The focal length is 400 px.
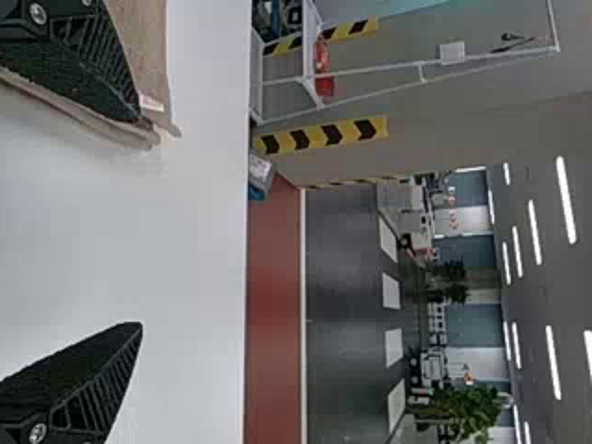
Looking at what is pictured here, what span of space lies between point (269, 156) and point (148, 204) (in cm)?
214.4

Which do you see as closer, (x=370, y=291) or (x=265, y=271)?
(x=265, y=271)

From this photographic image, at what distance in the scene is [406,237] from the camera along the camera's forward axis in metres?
9.170

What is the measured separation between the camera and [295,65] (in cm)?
240.7

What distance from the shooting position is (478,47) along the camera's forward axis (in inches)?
80.33

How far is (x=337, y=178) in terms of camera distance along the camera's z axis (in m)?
2.848

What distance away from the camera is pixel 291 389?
2737mm

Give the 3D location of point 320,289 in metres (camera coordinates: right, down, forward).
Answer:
(0.220, 0.594, 3.535)

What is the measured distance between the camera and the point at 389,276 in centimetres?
724.9

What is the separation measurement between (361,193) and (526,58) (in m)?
3.750

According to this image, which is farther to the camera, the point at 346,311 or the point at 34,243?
the point at 346,311

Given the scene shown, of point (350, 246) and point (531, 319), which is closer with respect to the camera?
point (350, 246)

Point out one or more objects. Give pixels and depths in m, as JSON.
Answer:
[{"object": "towel", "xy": [145, 47], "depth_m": 0.350}]

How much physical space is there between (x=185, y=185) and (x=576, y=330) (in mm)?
7014

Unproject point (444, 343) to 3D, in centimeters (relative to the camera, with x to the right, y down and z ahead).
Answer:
(484.0, 394.3, 1297.4)

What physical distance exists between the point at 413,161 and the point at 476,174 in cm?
1098.2

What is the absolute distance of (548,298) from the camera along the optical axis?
7273 millimetres

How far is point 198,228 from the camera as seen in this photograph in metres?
0.446
